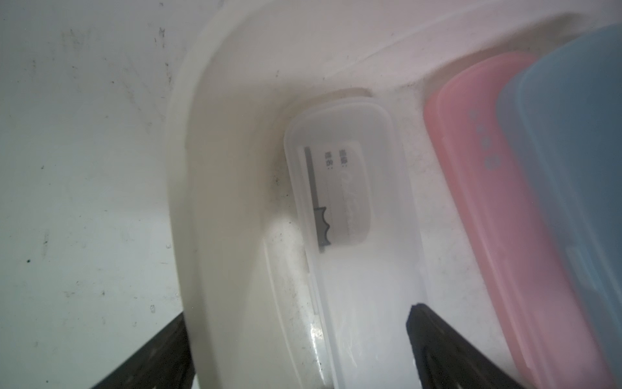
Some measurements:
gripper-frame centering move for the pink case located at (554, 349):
163 millimeters to the right / 64 millimeters down
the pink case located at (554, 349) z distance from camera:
144 millimeters
